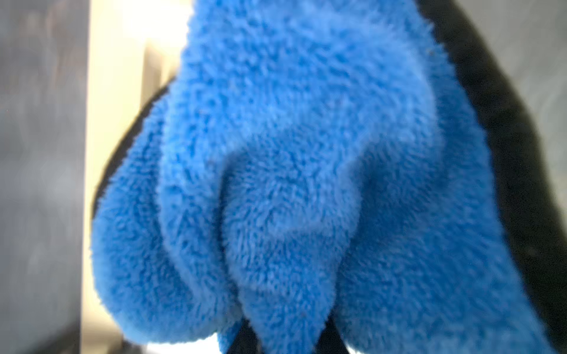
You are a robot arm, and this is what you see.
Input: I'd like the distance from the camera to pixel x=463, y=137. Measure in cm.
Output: 6.3 centimetres
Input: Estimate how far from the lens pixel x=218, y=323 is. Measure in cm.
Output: 7.0 centimetres
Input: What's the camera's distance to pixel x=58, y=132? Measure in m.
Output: 0.102 metres
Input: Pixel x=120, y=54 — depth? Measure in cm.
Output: 9.5 centimetres
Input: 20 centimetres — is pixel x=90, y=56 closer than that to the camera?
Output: yes
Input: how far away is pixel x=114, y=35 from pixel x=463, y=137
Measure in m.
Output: 0.148 metres
